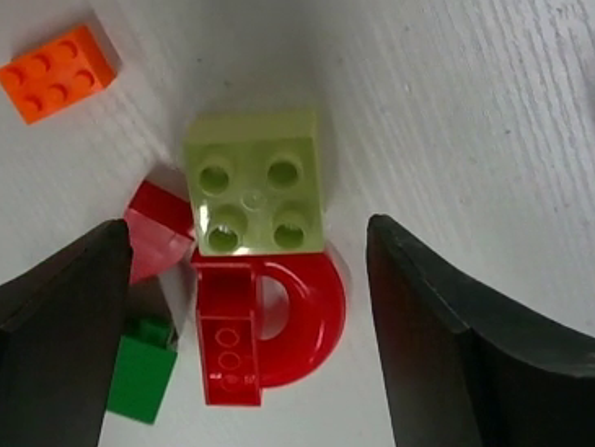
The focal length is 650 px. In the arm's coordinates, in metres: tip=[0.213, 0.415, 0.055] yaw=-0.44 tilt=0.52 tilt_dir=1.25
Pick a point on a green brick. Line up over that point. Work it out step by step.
Green brick: pixel (251, 163)
Spot straight below the gripper: (250, 218)
Offset right in the image ≈ 0.000 m
Offset up in the image ≈ 0.013 m
Image right, in the arm's axes = (cos(yaw), sin(yaw)) = (cos(-0.44), sin(-0.44)) = (0.905, -0.426)
Image up, in the arm's axes = (-sin(yaw), cos(yaw)) = (0.426, 0.905)
Move = offset right * image right + offset up * image up = 0.000 * (0.905, -0.426) + 0.013 * (0.426, 0.905) = (0.006, 0.012) m
New position = tip + move = (0.213, 0.415) + (0.006, 0.012) = (0.219, 0.427) m
Distance to move = sqrt(0.006^2 + 0.012^2) = 0.013 m
Lined up before moving (within 0.02 m)? 0.013 < 0.02, so yes
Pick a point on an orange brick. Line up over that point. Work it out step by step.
Orange brick: pixel (66, 70)
Spot straight below the gripper: (250, 218)
Offset right in the image ≈ -0.046 m
Offset up in the image ≈ 0.034 m
Image right, in the arm's axes = (cos(yaw), sin(yaw)) = (cos(-0.44), sin(-0.44)) = (0.905, -0.426)
Image up, in the arm's axes = (-sin(yaw), cos(yaw)) = (0.426, 0.905)
Move = offset right * image right + offset up * image up = -0.046 * (0.905, -0.426) + 0.034 * (0.426, 0.905) = (-0.027, 0.050) m
New position = tip + move = (0.213, 0.415) + (-0.027, 0.050) = (0.186, 0.465) m
Distance to move = sqrt((-0.027)^2 + 0.050^2) = 0.057 m
Lined up before moving (within 0.02 m)? 0.057 >= 0.02, so no
